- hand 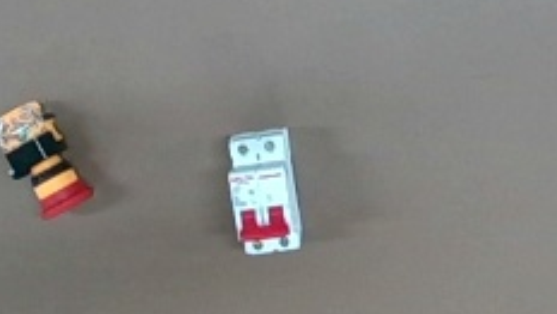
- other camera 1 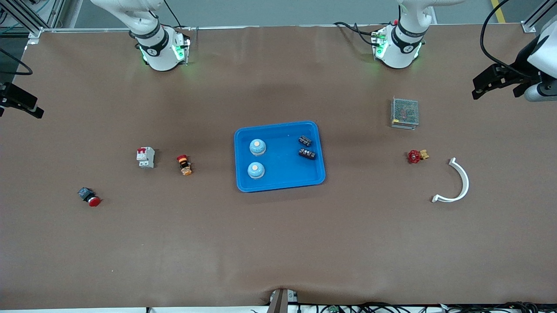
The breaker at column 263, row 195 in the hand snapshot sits 58.3 cm from the camera.
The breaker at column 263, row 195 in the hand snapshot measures 4.2 cm across.
